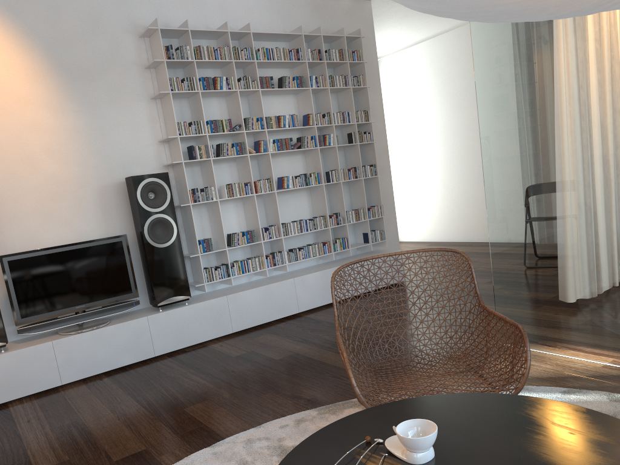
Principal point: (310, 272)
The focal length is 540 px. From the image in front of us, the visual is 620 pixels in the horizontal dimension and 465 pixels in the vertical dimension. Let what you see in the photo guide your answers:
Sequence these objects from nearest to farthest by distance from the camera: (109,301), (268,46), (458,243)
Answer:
1. (109,301)
2. (268,46)
3. (458,243)

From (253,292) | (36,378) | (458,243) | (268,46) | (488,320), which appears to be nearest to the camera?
(488,320)

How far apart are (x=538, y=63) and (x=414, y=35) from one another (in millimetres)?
4817

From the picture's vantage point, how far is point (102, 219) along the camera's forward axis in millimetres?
3997

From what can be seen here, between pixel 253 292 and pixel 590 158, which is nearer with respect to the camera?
pixel 590 158

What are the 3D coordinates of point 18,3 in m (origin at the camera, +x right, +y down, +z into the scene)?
(-1.97, -1.82, 3.61)

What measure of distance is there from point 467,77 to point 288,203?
3450 millimetres

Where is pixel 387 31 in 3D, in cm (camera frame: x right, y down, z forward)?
(96, -297, 661)

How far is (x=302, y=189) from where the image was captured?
16.4ft

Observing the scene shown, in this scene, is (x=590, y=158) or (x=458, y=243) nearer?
(x=590, y=158)

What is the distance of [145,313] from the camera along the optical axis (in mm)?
3995

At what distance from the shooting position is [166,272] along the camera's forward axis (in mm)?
3965

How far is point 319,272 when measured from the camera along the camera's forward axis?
4722 millimetres

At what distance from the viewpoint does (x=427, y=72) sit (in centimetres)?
731

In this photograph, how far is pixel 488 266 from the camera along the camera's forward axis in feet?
18.2

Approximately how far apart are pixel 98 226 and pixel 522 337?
313 centimetres

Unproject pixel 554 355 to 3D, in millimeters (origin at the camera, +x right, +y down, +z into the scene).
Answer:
(1324, 448, 2895)

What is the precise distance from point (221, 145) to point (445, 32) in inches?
165

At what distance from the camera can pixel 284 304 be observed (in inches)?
179

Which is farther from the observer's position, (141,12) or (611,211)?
(141,12)

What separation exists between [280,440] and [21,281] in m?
2.24

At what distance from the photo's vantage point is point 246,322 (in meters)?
4.33

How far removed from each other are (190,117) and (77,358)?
6.77 feet
